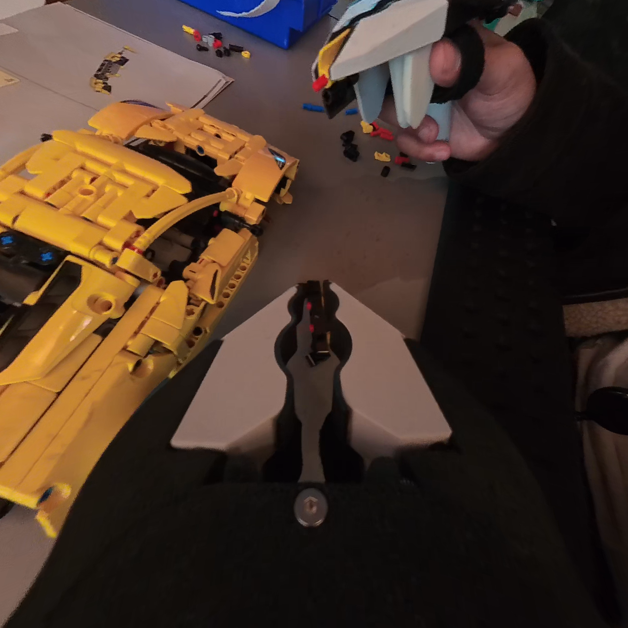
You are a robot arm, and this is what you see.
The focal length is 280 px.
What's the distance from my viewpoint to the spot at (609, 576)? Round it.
18 cm

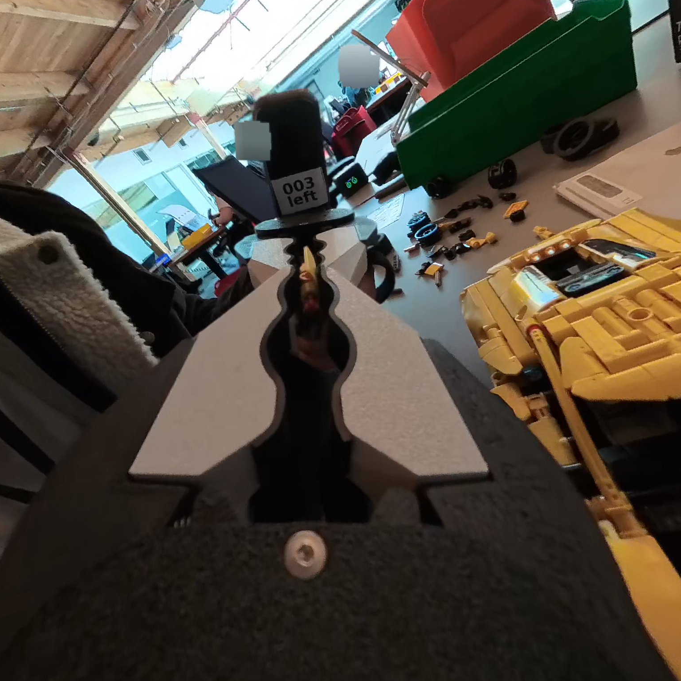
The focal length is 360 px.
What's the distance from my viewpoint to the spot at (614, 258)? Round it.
18 cm

